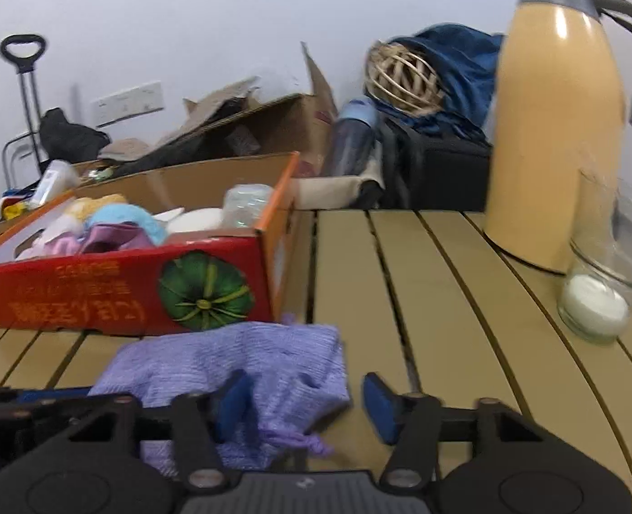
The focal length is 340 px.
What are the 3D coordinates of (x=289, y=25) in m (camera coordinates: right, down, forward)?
(-0.064, -0.616, 0.734)

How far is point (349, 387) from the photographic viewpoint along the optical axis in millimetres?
161

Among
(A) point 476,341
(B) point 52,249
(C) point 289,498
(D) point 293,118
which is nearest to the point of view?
(C) point 289,498

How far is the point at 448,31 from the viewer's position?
0.605 meters

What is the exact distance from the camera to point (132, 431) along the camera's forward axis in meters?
0.065

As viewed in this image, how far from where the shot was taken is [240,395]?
4.21 inches

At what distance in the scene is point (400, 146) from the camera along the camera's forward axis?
1.260 feet

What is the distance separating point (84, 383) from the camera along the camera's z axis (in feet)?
0.544

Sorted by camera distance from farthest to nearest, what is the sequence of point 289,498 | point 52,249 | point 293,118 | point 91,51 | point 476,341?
point 91,51
point 293,118
point 52,249
point 476,341
point 289,498

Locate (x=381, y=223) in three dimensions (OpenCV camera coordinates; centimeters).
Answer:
(6.9, -3.6, 34.8)

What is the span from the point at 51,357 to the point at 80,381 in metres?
0.048

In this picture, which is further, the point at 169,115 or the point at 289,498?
the point at 169,115

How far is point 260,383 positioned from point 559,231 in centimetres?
26.1

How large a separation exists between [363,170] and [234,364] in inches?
15.66

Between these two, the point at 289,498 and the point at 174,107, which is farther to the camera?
the point at 174,107

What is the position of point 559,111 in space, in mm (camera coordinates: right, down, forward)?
(189, -122, 195)

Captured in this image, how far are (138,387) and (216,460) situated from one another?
0.083m

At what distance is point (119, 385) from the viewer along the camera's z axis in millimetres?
117

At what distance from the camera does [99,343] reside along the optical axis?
0.200 m

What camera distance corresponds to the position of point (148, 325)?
19.6 centimetres

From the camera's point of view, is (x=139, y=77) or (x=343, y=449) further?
(x=139, y=77)

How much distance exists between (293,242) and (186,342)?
6.63 inches

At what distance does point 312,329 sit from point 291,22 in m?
0.876
